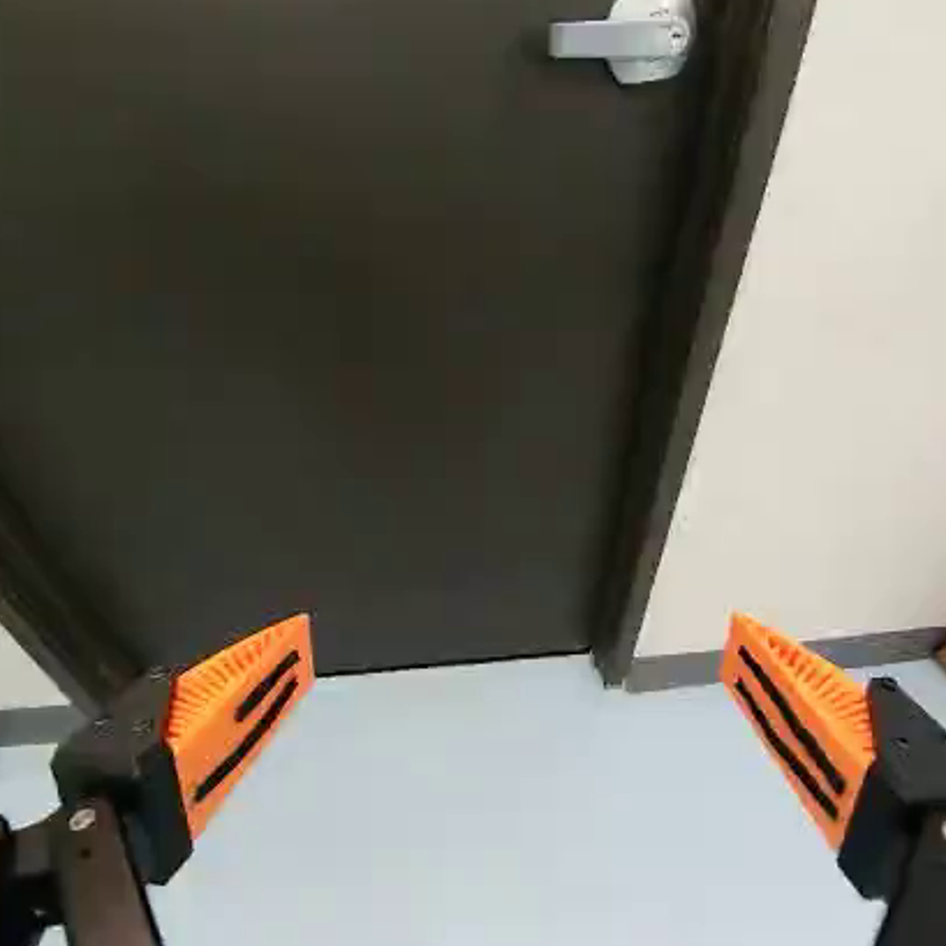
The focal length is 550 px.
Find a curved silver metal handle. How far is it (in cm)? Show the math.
Pixel: (646, 38)
Edge pixels: (551, 28), (692, 28)
Span in the image = 692 - 551 = 141 px
Actual span ≈ 12.3 cm
Depth = focal length · actual span / span in the image = 550 · 12.3 / 141 = 48.0 cm
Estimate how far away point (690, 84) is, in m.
0.551
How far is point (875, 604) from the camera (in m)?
1.017
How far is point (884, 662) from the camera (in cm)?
110.8
